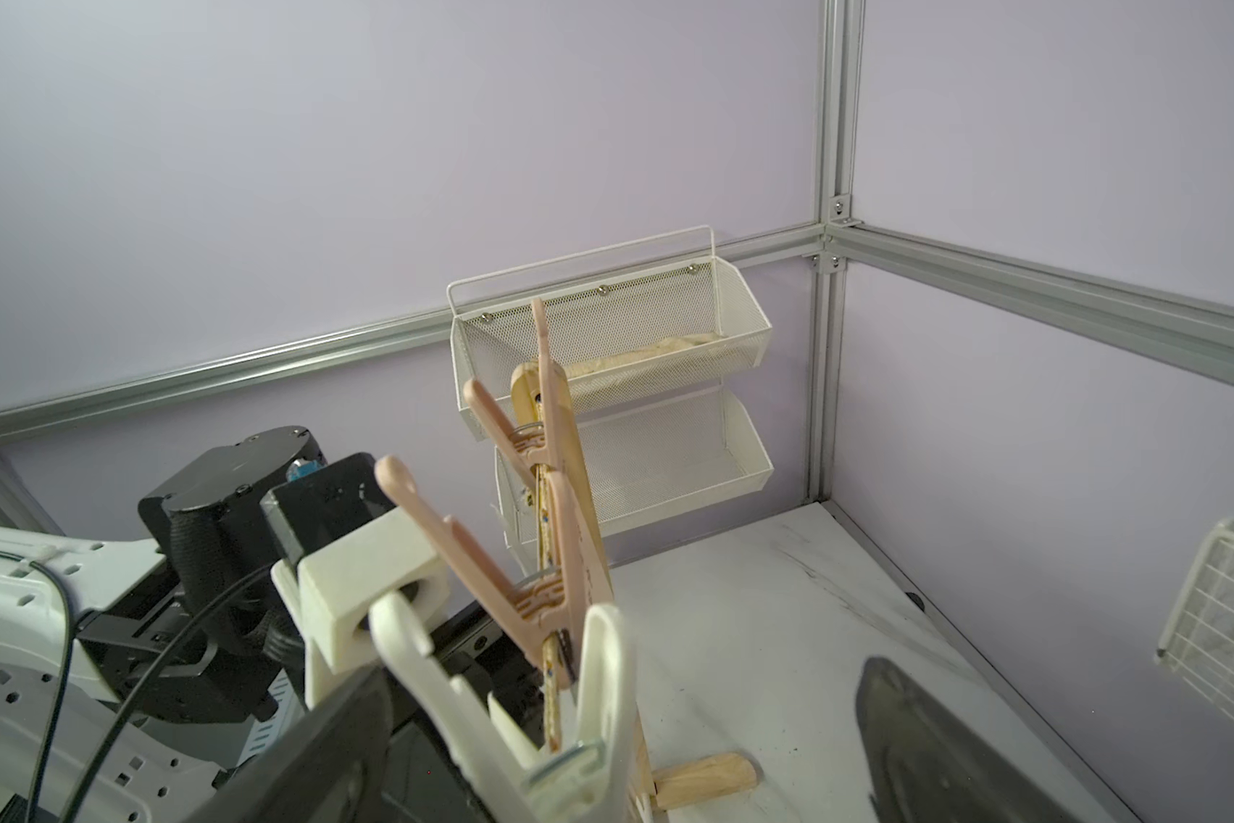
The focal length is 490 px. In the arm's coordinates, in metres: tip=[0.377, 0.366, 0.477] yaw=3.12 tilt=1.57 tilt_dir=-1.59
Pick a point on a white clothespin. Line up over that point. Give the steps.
White clothespin: pixel (554, 799)
Where the gripper would land: (619, 688)
Error right in the image ≈ -0.013 m
Error up in the image ≈ -0.012 m
Image right, in the arm's axes = (cos(yaw), sin(yaw)) = (cos(3.12), sin(3.12)) = (-1.000, 0.022)
Image up, in the arm's axes = (-sin(yaw), cos(yaw)) = (-0.022, -1.000)
Move = error right * image right + error up * image up = -0.013 * (-1.000, 0.022) + (-0.012) * (-0.022, -1.000) = (0.013, 0.012) m
New position = tip + move = (0.377, 0.366) + (0.013, 0.012) = (0.390, 0.378) m
Distance to move = sqrt(0.013^2 + 0.012^2) = 0.018 m
Lined up before the move (within 0.02 m)? 0.018 < 0.02, so yes
